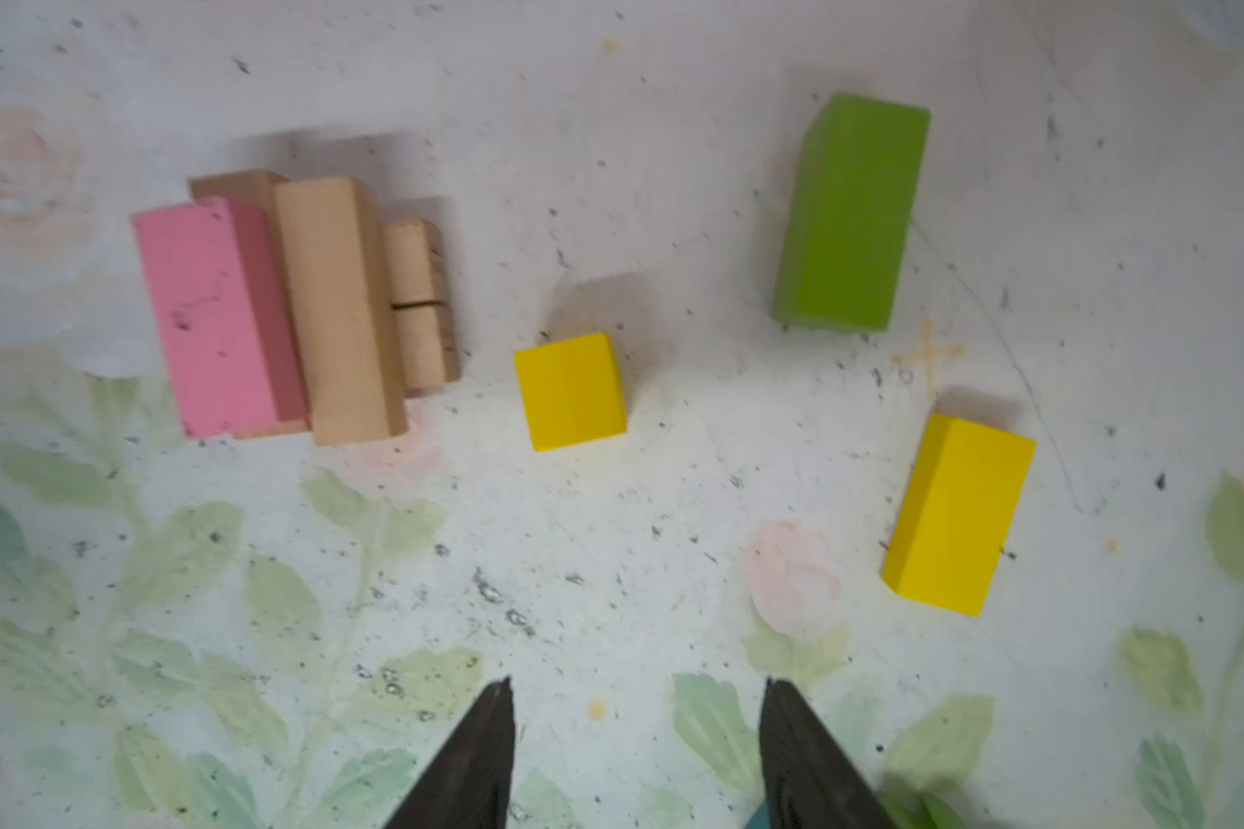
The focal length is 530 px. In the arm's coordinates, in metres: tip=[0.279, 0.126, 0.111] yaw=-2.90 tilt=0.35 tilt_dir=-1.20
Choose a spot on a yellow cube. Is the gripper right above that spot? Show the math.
Yellow cube: at (975, 458)
Spot straight below the gripper: (644, 520)
Offset right in the picture ≈ 0.109 m
Offset up in the picture ≈ 0.026 m
Picture right, in the arm's axes = (cos(yaw), sin(yaw)) = (cos(-2.90), sin(-2.90)) = (-0.971, -0.239)
Picture up, in the arm's axes = (-sin(yaw), cos(yaw)) = (0.239, -0.971)
Move = offset right * picture right + offset up * picture up = 0.109 * (-0.971, -0.239) + 0.026 * (0.239, -0.971) = (-0.100, -0.051) m
Goal = tip + move = (0.279, 0.126) + (-0.100, -0.051) = (0.179, 0.075) m
Length of the move = sqrt((-0.100)^2 + (-0.051)^2) = 0.112 m
Lined up (within 0.02 m)? 0.112 >= 0.02, so no
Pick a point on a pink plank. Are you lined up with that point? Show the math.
Pink plank: at (203, 242)
Spot straight below the gripper: (644, 520)
Offset right in the picture ≈ -0.122 m
Offset up in the picture ≈ 0.088 m
Picture right, in the arm's axes = (cos(yaw), sin(yaw)) = (cos(-2.90), sin(-2.90)) = (-0.971, -0.239)
Picture up, in the arm's axes = (-sin(yaw), cos(yaw)) = (0.239, -0.971)
Move = offset right * picture right + offset up * picture up = -0.122 * (-0.971, -0.239) + 0.088 * (0.239, -0.971) = (0.139, -0.056) m
Goal = tip + move = (0.279, 0.126) + (0.139, -0.056) = (0.418, 0.070) m
Length of the move = sqrt(0.139^2 + (-0.056)^2) = 0.150 m
Lined up (within 0.02 m)? 0.150 >= 0.02, so no
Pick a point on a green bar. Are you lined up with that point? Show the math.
Green bar: at (864, 143)
Spot straight below the gripper: (644, 520)
Offset right in the picture ≈ 0.064 m
Offset up in the picture ≈ 0.115 m
Picture right, in the arm's axes = (cos(yaw), sin(yaw)) = (cos(-2.90), sin(-2.90)) = (-0.971, -0.239)
Picture up, in the arm's axes = (-sin(yaw), cos(yaw)) = (0.239, -0.971)
Move = offset right * picture right + offset up * picture up = 0.064 * (-0.971, -0.239) + 0.115 * (0.239, -0.971) = (-0.035, -0.127) m
Goal = tip + move = (0.279, 0.126) + (-0.035, -0.127) = (0.244, -0.001) m
Length of the move = sqrt((-0.035)^2 + (-0.127)^2) = 0.132 m
Lined up (within 0.02 m)? 0.132 >= 0.02, so no
